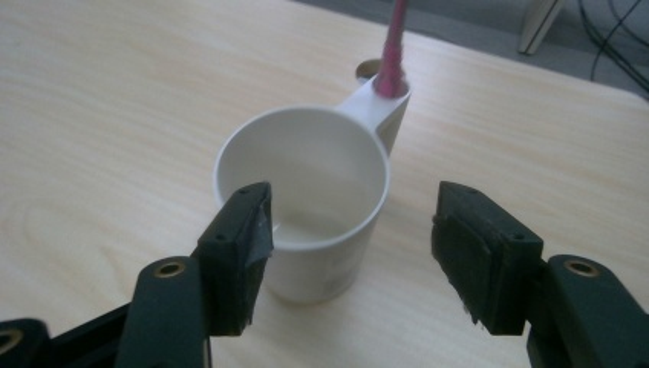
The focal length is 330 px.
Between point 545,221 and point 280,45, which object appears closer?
point 545,221

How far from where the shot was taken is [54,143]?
27.8cm

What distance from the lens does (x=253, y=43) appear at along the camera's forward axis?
0.36m

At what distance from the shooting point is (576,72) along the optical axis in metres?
1.33

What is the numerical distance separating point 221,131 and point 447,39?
57.07 inches

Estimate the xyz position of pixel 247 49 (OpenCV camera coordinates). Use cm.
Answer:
(-8.2, -14.2, 35.1)

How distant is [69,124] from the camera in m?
0.29

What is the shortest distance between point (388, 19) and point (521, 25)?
613mm

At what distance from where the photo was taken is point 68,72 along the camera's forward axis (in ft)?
1.07

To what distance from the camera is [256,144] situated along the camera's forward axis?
0.553 ft

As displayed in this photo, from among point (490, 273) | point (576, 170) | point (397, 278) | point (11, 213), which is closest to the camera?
point (490, 273)

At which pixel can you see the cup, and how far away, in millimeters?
(302, 200), 226 millimeters

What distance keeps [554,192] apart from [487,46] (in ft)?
4.63

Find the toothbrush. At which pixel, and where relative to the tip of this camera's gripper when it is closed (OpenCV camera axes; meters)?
[392,52], offset (0.022, -0.065, 0.036)

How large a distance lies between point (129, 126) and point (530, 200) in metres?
0.34

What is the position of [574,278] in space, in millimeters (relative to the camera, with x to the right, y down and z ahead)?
(47, 17, 61)

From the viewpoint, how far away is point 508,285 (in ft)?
0.23

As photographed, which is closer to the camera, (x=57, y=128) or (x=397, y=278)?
(x=397, y=278)

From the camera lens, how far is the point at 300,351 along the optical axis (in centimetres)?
19.5
